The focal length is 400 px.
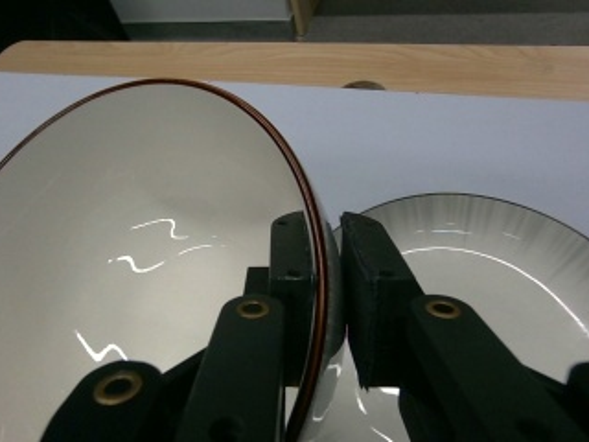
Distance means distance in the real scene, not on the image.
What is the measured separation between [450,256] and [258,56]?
315 millimetres

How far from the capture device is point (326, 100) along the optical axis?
1.137 ft

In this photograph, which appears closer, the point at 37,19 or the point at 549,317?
the point at 549,317

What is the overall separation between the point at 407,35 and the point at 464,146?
114.6 cm

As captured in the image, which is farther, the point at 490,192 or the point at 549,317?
the point at 490,192

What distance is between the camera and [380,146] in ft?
0.999

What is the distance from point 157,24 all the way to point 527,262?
1676 mm

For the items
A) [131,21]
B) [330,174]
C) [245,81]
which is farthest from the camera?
[131,21]

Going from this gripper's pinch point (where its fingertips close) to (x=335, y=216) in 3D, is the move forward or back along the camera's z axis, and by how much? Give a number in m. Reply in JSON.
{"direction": "forward", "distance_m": 0.163}

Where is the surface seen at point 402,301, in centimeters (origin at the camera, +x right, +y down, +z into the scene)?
(2.0, 1.5, 7.3)

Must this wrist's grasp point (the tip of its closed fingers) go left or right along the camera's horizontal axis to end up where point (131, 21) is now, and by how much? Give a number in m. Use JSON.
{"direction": "left", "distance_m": 0.641}

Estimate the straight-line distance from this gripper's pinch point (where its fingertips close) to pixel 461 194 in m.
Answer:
0.149

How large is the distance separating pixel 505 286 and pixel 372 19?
136.9 centimetres

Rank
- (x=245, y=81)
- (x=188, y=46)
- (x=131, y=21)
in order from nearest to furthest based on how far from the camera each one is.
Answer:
(x=245, y=81)
(x=188, y=46)
(x=131, y=21)

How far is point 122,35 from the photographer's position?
142.8cm

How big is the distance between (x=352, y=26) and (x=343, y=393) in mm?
1405

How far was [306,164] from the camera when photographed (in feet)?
1.018

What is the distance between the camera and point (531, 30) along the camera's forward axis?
3.862ft

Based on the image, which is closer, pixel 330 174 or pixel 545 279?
pixel 545 279

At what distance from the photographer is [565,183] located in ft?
0.843

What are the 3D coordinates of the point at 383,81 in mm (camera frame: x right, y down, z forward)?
(83, -130, 374)

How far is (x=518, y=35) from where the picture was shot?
1173 millimetres

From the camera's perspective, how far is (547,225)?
214mm

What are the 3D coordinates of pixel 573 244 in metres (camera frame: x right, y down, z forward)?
(0.144, 0.012, 0.208)

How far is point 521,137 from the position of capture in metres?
0.284

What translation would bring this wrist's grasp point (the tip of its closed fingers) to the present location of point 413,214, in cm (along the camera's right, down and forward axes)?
(6.3, -1.0, 12.4)

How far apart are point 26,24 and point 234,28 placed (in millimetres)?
643
